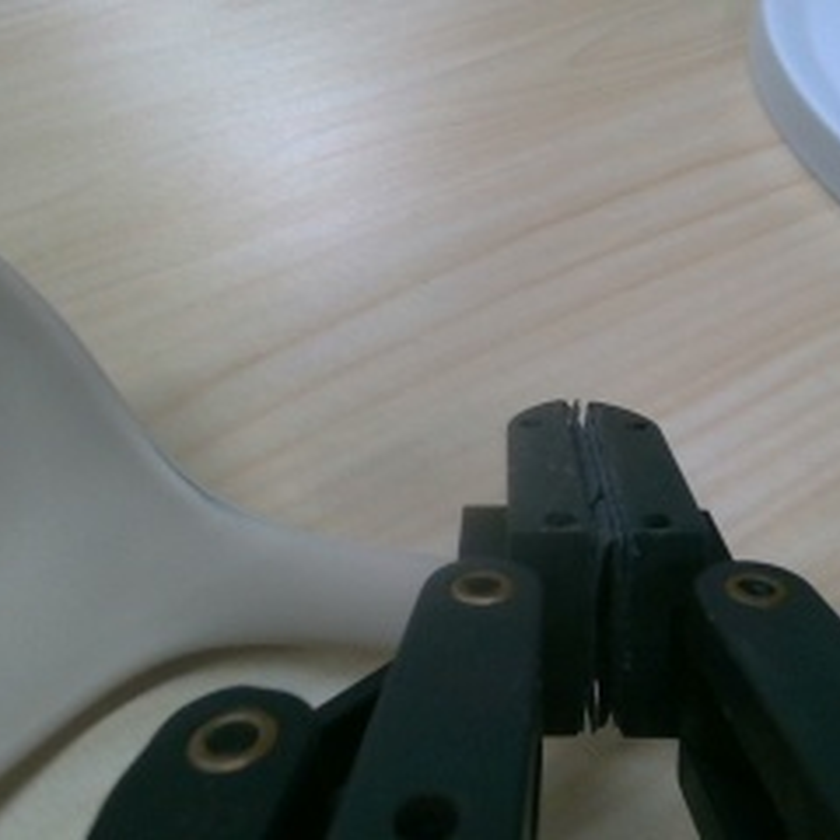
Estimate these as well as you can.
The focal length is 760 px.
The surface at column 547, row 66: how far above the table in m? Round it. 0.00
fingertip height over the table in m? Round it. 0.02
